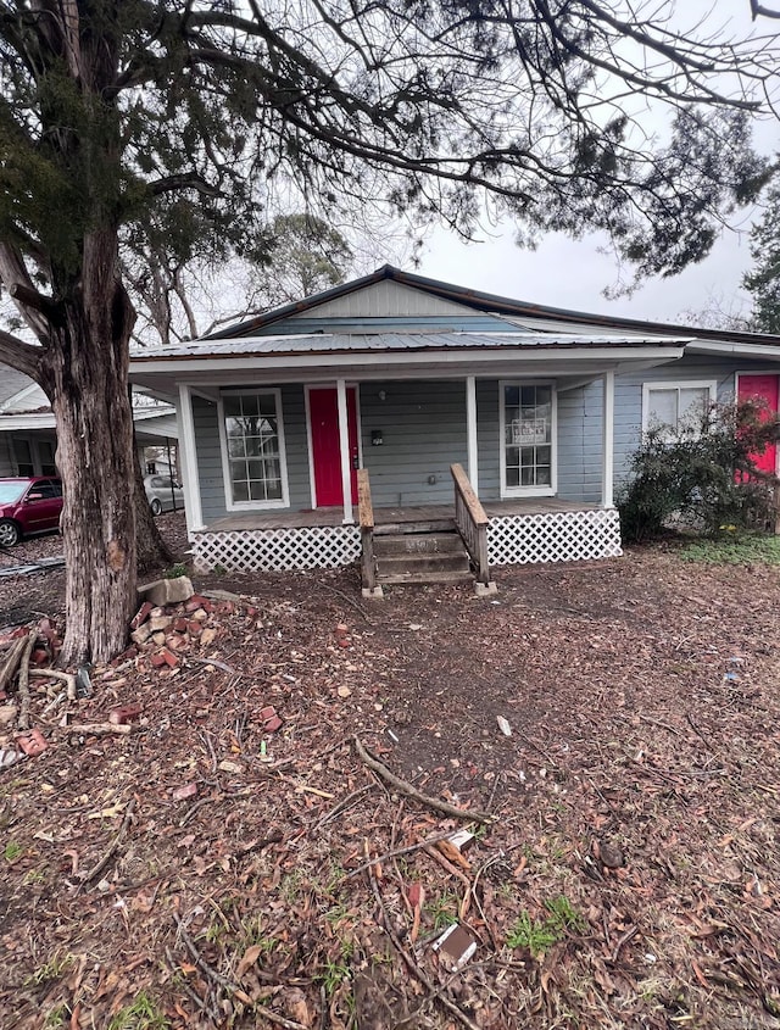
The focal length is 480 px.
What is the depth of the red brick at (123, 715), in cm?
306.8
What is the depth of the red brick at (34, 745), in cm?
288.7
